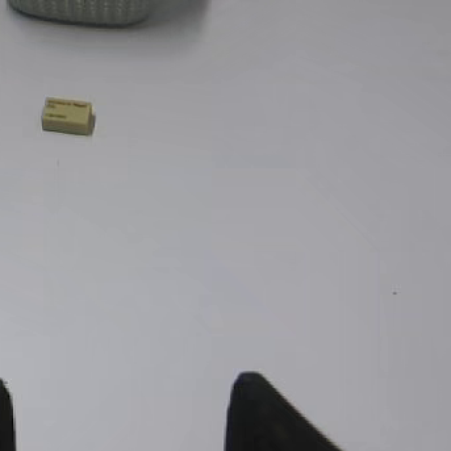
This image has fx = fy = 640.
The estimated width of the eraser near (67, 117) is 2.2 cm.
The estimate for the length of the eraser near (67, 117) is 3.4 cm.
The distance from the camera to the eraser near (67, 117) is 43.4 cm.
